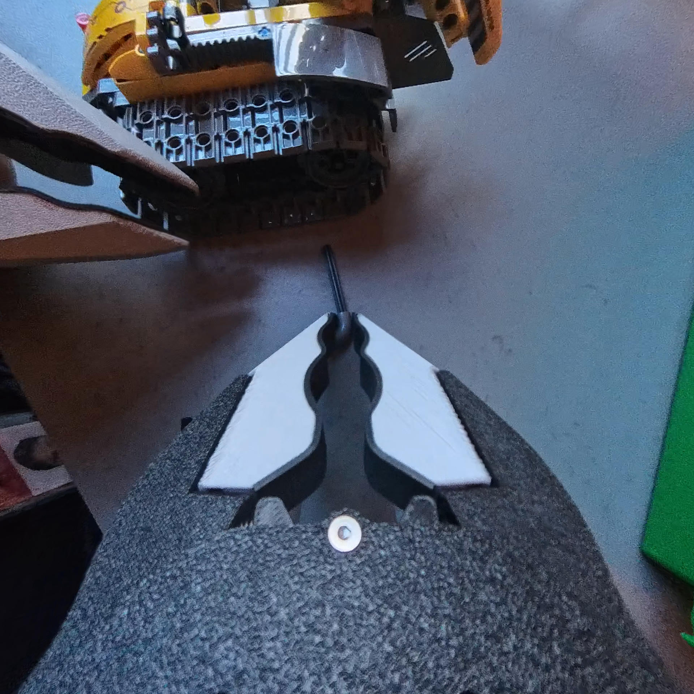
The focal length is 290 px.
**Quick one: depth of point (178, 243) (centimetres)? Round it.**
It's 12 centimetres away.

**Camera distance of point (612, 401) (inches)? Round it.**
That's 6 inches.

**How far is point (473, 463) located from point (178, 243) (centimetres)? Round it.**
About 13 centimetres.

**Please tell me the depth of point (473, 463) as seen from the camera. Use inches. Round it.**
Estimated at 3 inches.

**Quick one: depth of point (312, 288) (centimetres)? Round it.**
It's 16 centimetres away.

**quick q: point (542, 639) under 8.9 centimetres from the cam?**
Yes

